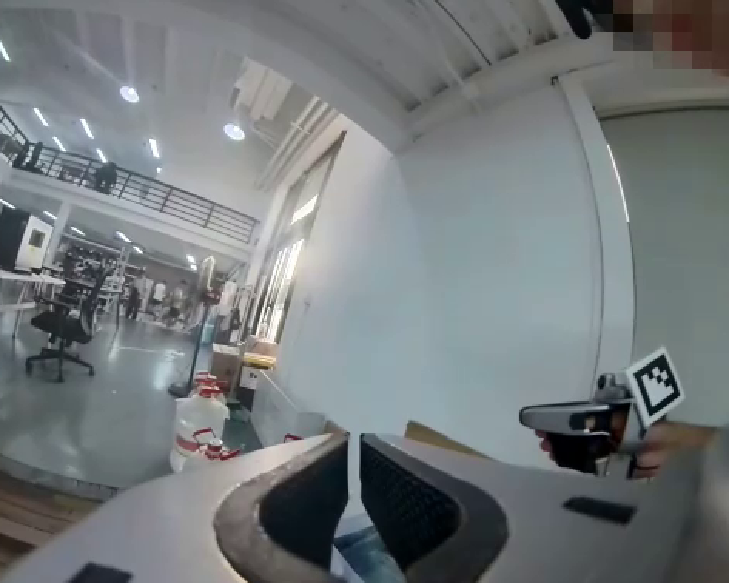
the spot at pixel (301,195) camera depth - 16.7 ft
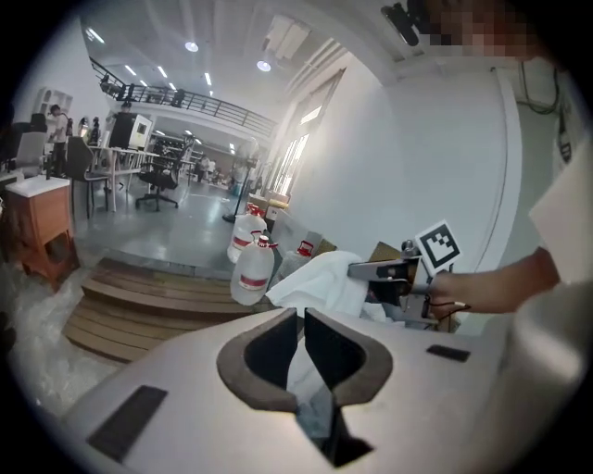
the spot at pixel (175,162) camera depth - 5.0 ft
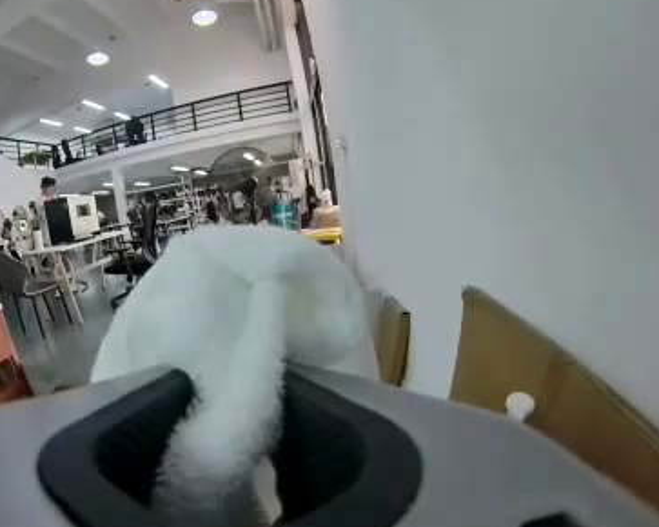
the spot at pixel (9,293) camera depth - 4.3 ft
